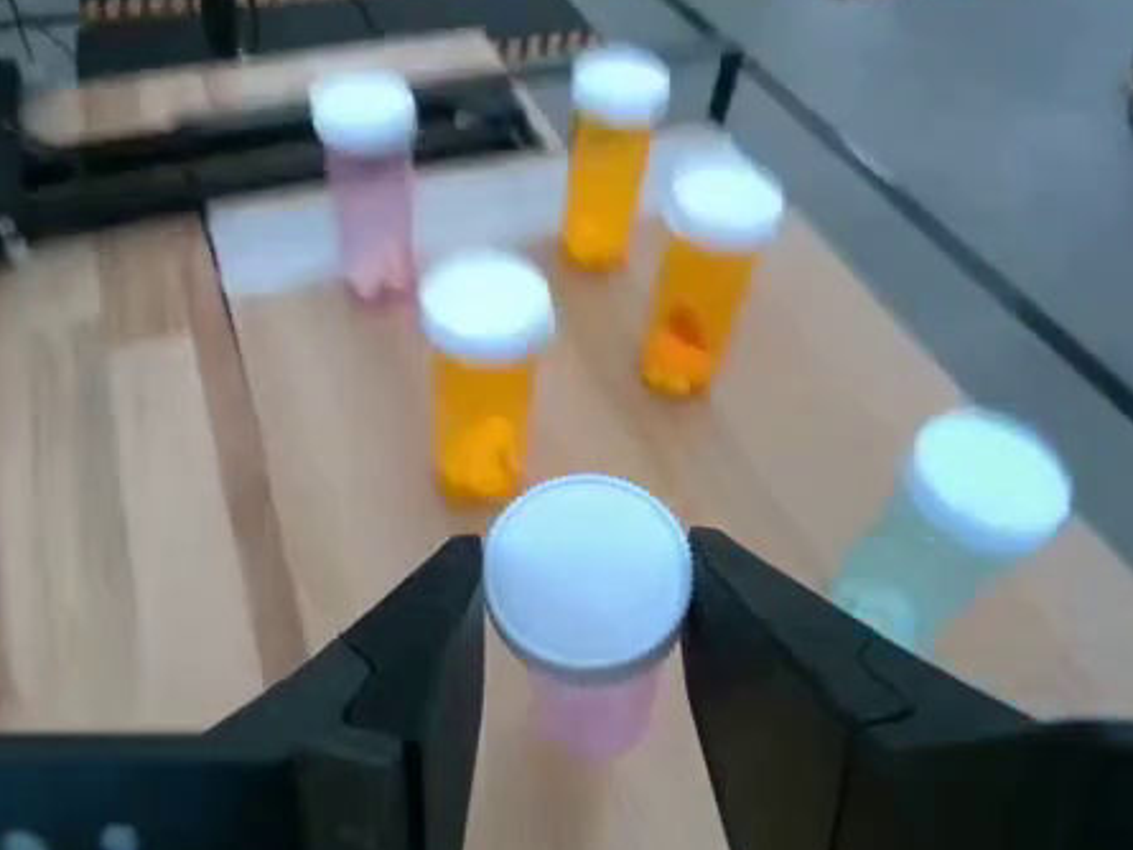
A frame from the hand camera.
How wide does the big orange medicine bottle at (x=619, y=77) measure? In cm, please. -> 2.2 centimeters
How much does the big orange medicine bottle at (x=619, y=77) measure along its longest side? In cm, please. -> 6.6 centimeters
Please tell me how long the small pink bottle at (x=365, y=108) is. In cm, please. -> 6.5 centimeters
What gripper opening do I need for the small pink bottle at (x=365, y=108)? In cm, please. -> 2.2 centimeters
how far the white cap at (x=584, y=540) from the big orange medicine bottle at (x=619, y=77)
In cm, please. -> 16.9 centimeters
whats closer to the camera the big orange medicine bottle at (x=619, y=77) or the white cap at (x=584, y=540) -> the white cap
